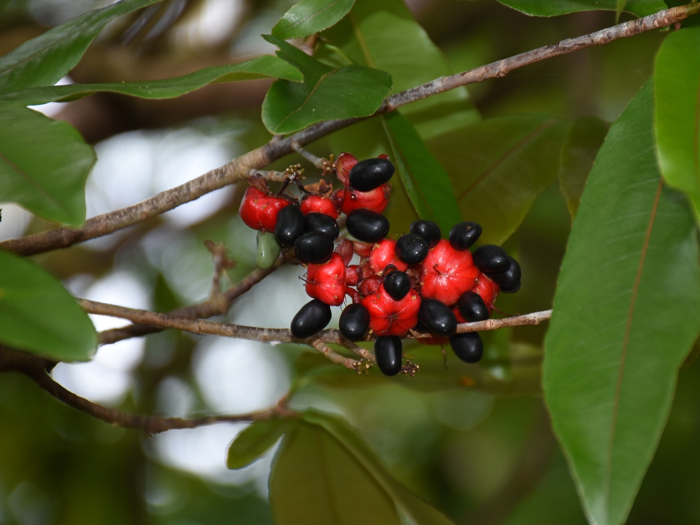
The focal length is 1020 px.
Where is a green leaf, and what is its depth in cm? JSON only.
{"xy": [164, 85], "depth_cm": 23.2}
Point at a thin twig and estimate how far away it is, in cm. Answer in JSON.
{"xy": [321, 130], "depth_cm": 26.4}
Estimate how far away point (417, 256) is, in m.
0.250
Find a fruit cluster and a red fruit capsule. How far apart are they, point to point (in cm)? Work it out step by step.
Fruit cluster: pixel (384, 263), depth ~ 26.2 cm
Red fruit capsule: pixel (448, 273), depth ~ 25.6 cm
Difference in the image plane ~ 1.6 cm
Depth difference = 26.2 - 25.6 = 0.6 cm
Total distance = sqrt(difference in the image plane**2 + depth difference**2) = sqrt(1.6**2 + 0.6**2) = 1.7 cm
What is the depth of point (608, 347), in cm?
21.3
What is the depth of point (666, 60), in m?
0.218
